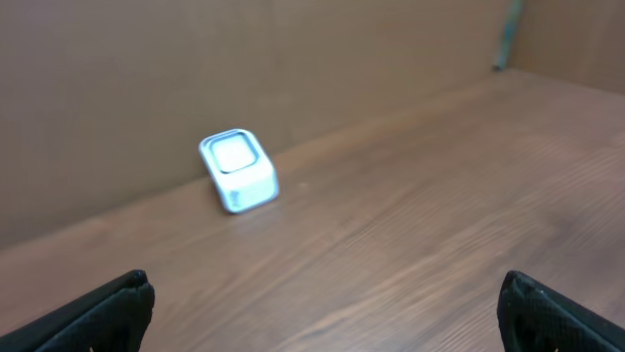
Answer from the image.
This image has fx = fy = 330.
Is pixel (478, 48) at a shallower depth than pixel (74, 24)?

nope

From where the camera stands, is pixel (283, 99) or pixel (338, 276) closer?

pixel (338, 276)

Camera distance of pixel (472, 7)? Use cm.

76.9cm

